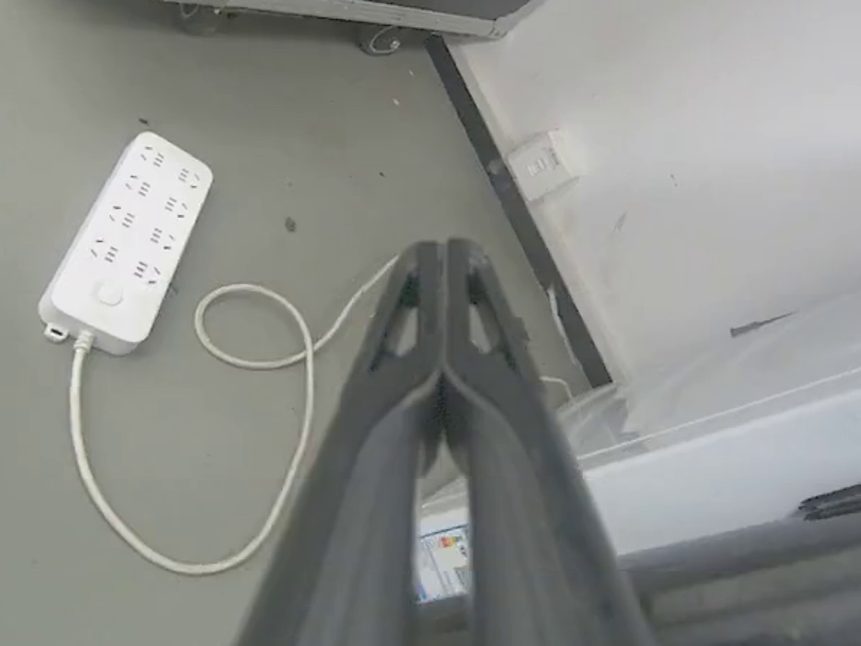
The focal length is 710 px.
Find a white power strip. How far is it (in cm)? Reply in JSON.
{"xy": [106, 291], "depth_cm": 65.6}
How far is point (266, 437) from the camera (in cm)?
73.3
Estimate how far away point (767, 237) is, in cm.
102.2
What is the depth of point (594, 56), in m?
1.17
